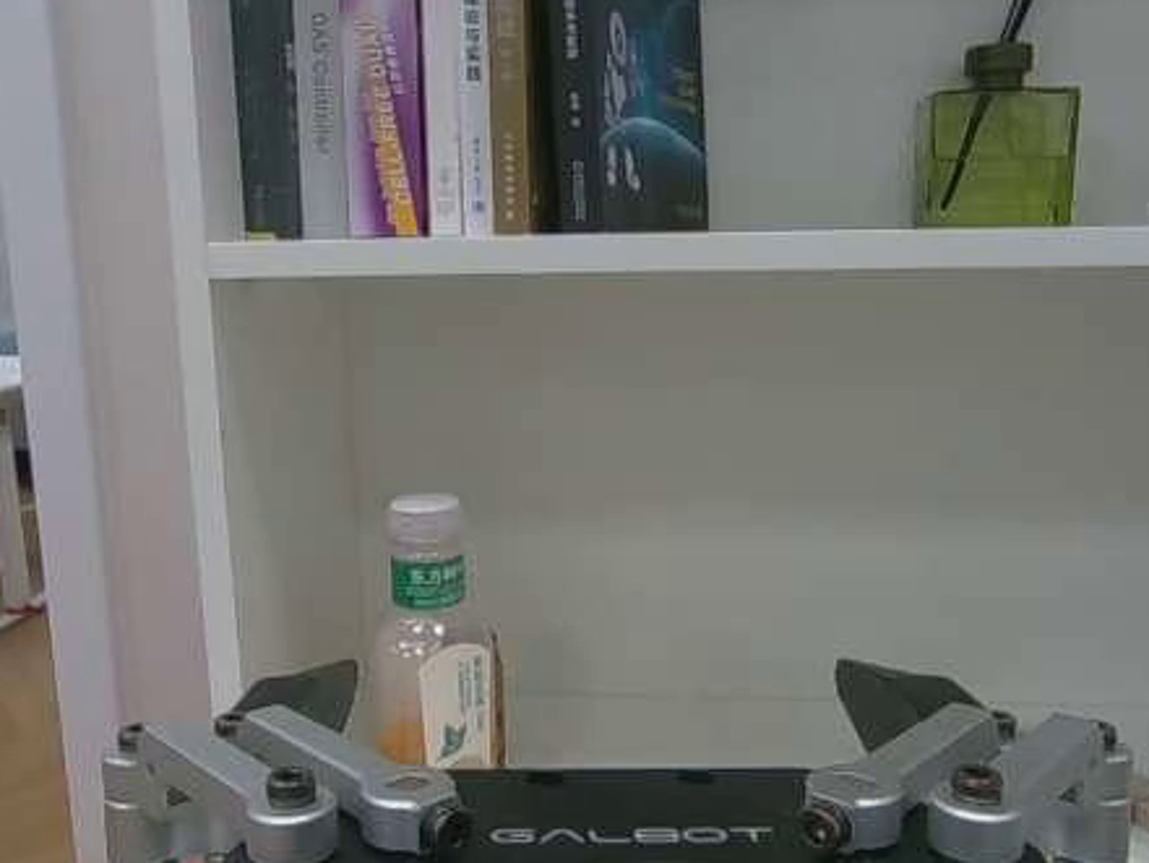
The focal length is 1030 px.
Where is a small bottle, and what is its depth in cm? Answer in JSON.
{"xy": [1014, 175], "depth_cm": 65.2}
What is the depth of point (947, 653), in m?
0.756
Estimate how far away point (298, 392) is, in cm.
64.1
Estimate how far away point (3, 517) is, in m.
2.982
